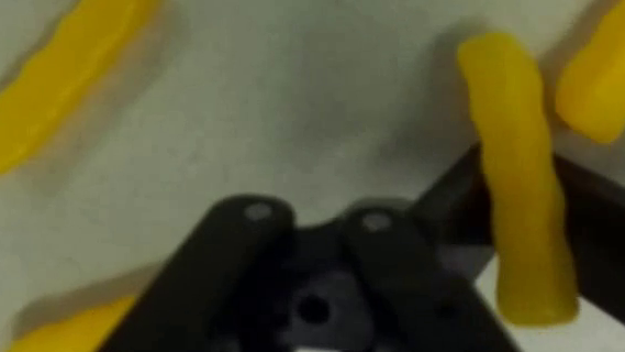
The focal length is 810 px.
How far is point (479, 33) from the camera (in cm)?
16.2
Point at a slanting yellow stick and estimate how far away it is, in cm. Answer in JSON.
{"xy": [537, 289], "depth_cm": 10.1}
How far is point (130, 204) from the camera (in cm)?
17.7
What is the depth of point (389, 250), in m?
0.117
